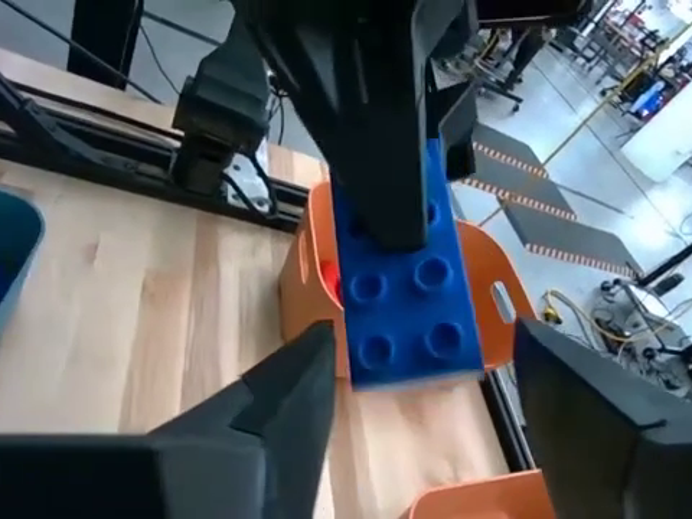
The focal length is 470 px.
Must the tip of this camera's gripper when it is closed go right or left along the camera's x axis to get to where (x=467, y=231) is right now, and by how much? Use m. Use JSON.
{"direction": "right", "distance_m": 0.138}

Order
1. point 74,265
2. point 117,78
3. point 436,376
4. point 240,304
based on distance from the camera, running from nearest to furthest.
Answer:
point 436,376 → point 74,265 → point 240,304 → point 117,78

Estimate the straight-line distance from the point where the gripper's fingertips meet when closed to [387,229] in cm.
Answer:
2.9

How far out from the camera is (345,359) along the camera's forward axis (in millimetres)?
443

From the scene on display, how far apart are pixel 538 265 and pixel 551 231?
0.495 metres

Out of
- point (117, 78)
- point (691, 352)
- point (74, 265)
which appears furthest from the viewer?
point (691, 352)

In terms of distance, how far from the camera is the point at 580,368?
7.5 cm

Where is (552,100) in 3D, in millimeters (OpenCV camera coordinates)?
(2222, -1709, 4868)

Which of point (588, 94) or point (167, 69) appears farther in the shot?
point (588, 94)

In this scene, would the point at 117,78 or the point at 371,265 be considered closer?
the point at 371,265

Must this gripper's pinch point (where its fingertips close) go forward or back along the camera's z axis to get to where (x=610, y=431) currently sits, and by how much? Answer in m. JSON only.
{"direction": "back", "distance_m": 0.045}

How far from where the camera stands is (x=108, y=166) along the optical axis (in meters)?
0.498

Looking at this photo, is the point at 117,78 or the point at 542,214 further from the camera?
the point at 542,214

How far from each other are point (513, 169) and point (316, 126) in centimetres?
366.9

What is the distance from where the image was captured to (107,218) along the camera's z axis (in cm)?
48.1

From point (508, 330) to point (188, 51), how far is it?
226.8 cm

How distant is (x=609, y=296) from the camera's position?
286.8 centimetres

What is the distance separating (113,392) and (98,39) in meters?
0.601

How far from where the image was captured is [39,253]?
16.65 inches

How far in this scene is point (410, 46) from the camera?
0.386 feet

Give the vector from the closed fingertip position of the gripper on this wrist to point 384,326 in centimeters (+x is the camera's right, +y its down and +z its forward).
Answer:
(-0.7, -0.2, 1.0)

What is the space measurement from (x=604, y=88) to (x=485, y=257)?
499.4 cm

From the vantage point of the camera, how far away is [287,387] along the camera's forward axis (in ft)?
0.244

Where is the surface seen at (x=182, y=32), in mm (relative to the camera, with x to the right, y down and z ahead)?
(-809, -1129, 2364)

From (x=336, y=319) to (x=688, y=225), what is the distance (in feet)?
14.515

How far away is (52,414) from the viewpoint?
13.66 inches

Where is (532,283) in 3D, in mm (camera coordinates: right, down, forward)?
(1051, 133, 2561)
